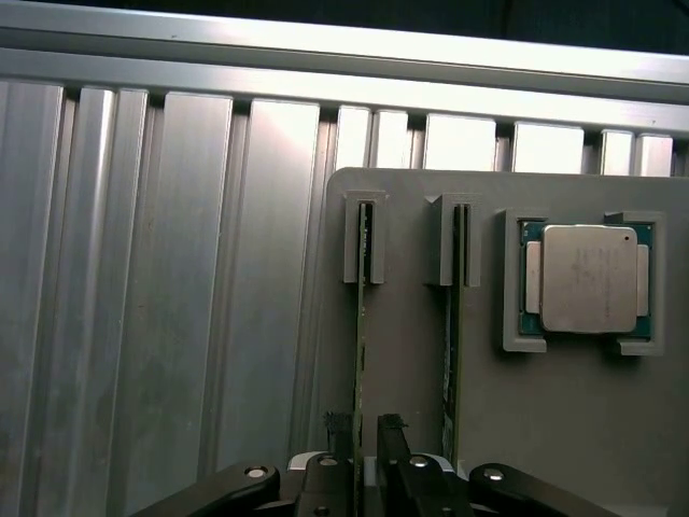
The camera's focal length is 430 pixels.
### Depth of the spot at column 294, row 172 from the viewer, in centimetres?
~19 centimetres

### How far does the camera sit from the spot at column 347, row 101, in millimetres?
~193 millimetres

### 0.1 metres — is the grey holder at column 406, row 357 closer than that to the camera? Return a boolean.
false

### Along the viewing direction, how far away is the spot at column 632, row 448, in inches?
~7 inches

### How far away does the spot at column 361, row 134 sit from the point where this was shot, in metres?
~0.19 metres

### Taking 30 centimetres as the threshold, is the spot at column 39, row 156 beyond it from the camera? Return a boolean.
false

